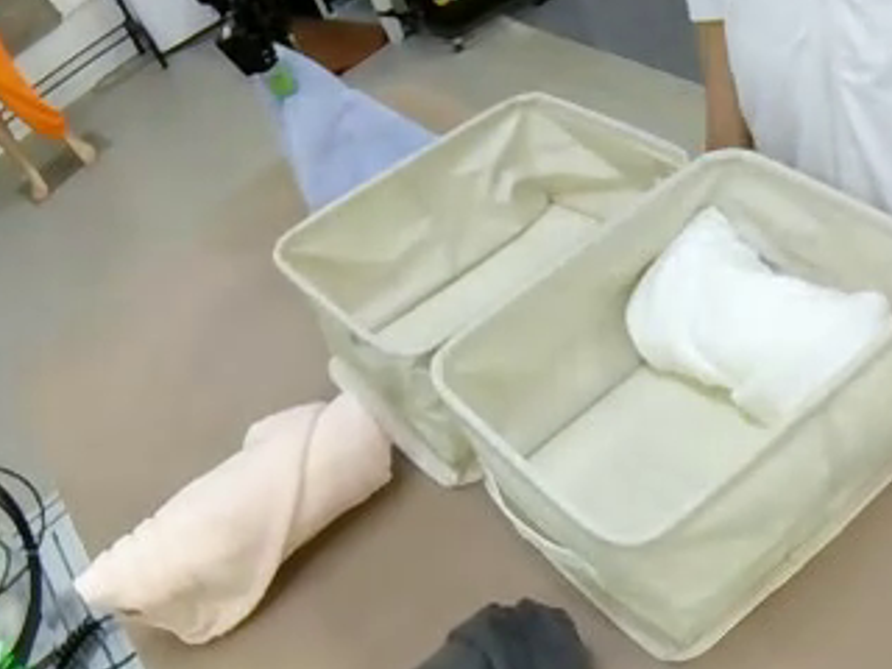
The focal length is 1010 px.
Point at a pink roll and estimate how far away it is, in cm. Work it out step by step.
Location: (193, 570)
Edge pixels: (137, 617), (371, 419)
Size in pixels = sqrt((371 - 137)^2 + (617 - 419)^2) = 307 px
True size ≈ 22.0 cm
Distance from the camera = focal length * true size / size in pixels = 1010 * 22.0 / 307 = 72.4 cm
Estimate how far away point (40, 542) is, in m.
1.068
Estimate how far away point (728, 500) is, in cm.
52.6
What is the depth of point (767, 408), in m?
0.663
